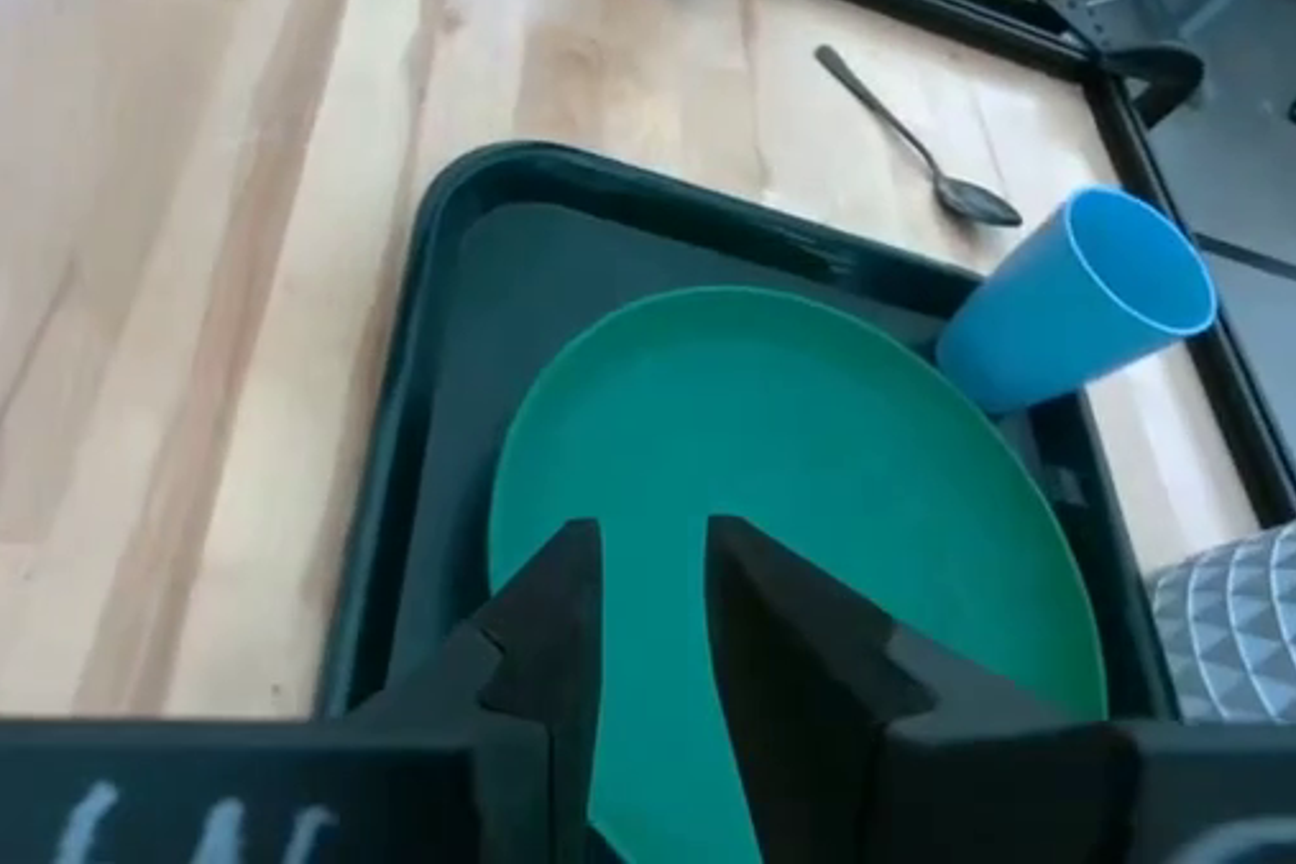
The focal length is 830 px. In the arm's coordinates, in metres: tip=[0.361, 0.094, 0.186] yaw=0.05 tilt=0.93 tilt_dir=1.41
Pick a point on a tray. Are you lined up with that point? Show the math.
Tray: pixel (417, 430)
Spot straight below the gripper: (448, 753)
Offset right in the image ~ -0.021 m
Offset up in the image ~ 0.109 m
Image right, in the arm's axes = (cos(yaw), sin(yaw)) = (cos(0.05), sin(0.05)) = (0.999, 0.050)
Image up, in the arm's axes = (-sin(yaw), cos(yaw)) = (-0.050, 0.999)
Move = offset right * image right + offset up * image up = -0.021 * (0.999, 0.050) + 0.109 * (-0.050, 0.999) = (-0.026, 0.108) m
Goal = tip + move = (0.361, 0.094) + (-0.026, 0.108) = (0.335, 0.202) m
Distance to move = sqrt((-0.026)**2 + 0.108**2) = 0.111 m
Lined up (within 0.02 m)? 0.111 >= 0.02, so no
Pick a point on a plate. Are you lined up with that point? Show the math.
Plate: pixel (796, 507)
Spot straight below the gripper: (448, 753)
Offset right in the image ~ 0.139 m
Offset up in the image ~ 0.102 m
Image right, in the arm's axes = (cos(yaw), sin(yaw)) = (cos(0.05), sin(0.05)) = (0.999, 0.050)
Image up, in the arm's axes = (-sin(yaw), cos(yaw)) = (-0.050, 0.999)
Move = offset right * image right + offset up * image up = 0.139 * (0.999, 0.050) + 0.102 * (-0.050, 0.999) = (0.134, 0.109) m
Goal = tip + move = (0.361, 0.094) + (0.134, 0.109) = (0.495, 0.203) m
Distance to move = sqrt(0.134**2 + 0.109**2) = 0.173 m
Lined up (within 0.02 m)? 0.173 >= 0.02, so no
